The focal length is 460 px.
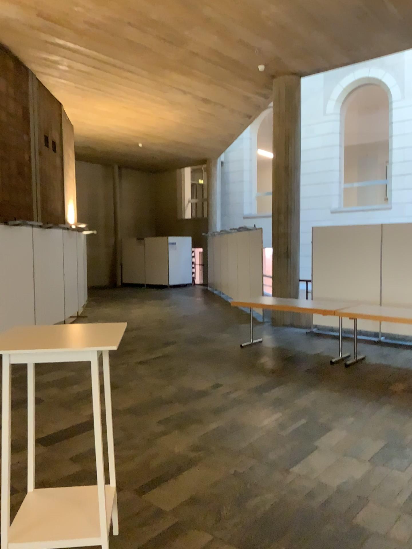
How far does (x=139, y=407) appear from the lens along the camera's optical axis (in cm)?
445

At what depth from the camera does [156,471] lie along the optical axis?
319cm

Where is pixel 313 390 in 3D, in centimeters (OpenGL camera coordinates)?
(116, -130, -490)

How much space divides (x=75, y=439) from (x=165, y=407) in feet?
3.22

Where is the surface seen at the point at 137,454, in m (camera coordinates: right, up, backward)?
(-0.51, -1.41, -3.46)

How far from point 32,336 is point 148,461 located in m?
1.67

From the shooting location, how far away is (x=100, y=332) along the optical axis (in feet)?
7.34

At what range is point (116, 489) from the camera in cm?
297

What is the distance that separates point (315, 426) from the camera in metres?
3.95

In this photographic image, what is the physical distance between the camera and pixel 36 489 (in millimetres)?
2725

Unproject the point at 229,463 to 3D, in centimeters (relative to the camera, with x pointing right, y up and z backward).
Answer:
(18, -141, -332)

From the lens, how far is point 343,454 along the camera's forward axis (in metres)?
3.44

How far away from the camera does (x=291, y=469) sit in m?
3.22

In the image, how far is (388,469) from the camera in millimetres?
3227
